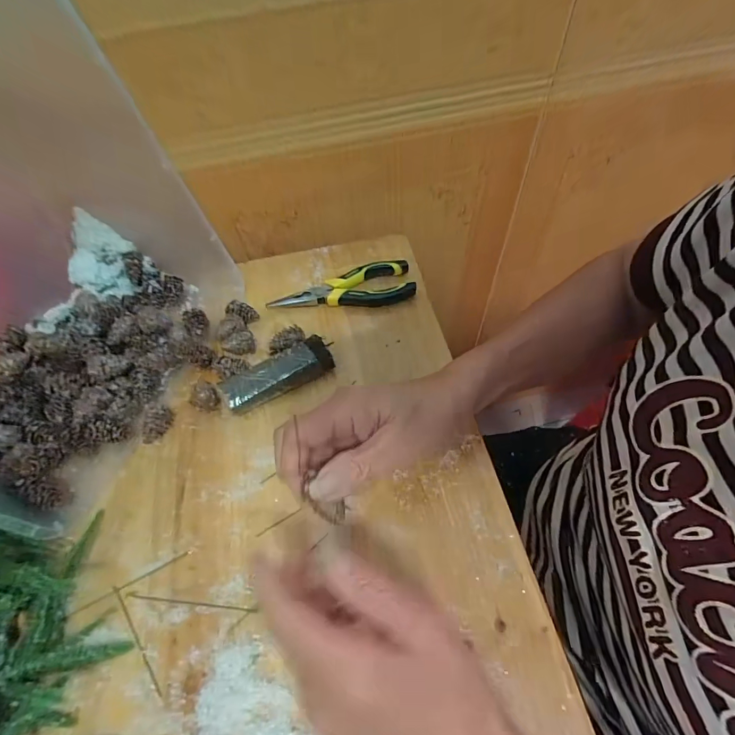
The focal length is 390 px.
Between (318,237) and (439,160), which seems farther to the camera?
(318,237)

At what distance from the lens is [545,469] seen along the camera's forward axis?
0.43m

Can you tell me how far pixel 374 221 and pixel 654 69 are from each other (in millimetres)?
363

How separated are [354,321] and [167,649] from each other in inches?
12.46

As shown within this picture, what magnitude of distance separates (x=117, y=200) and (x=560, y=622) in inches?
23.39

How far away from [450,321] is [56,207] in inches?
23.71

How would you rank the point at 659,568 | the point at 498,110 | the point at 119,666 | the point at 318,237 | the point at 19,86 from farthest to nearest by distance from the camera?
the point at 318,237 → the point at 498,110 → the point at 19,86 → the point at 119,666 → the point at 659,568

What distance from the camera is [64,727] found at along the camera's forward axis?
10.03 inches

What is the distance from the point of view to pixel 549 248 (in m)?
0.64

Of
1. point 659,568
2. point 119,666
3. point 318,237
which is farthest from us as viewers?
point 318,237

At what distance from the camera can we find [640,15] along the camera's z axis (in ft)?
1.35

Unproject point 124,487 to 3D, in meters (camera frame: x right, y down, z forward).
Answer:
(-0.212, 0.105, 0.342)

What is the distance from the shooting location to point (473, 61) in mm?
471

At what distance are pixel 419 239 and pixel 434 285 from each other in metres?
0.11

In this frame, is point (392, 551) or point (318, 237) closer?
point (392, 551)

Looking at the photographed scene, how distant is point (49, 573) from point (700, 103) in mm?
855

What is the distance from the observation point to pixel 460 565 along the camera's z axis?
0.29 meters

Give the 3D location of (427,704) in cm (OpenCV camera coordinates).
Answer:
(2.5, 14.1, 16.2)

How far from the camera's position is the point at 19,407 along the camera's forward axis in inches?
14.14

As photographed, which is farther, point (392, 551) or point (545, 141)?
point (545, 141)

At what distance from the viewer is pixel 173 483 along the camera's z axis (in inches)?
13.38

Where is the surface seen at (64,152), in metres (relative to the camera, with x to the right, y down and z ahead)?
(-0.295, -0.210, 0.390)

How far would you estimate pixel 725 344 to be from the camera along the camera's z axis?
0.719 feet
